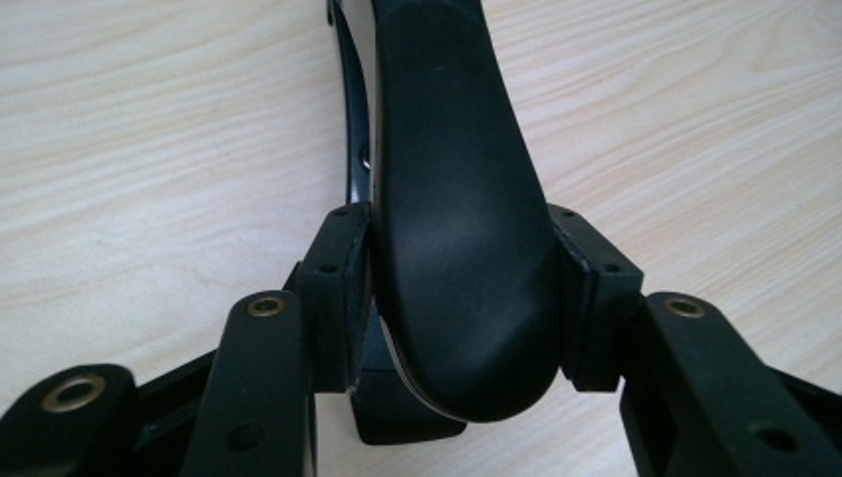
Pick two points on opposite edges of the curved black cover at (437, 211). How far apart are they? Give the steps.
True size ≈ 3.8 cm
Edge pixels: (375, 217), (545, 202)
Apparent size = √((545 - 375)² + (217 - 202)²) = 171 px
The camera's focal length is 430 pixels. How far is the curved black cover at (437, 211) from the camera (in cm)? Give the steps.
Depth = focal length · true size / apparent size = 430 · 3.8 / 171 = 9.6 cm
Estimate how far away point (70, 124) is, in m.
0.18
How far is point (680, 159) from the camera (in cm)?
21.8
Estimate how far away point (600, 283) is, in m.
0.08
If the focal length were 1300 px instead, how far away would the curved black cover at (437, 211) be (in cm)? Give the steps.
Depth = focal length · true size / apparent size = 1300 · 3.8 / 171 = 28.9 cm
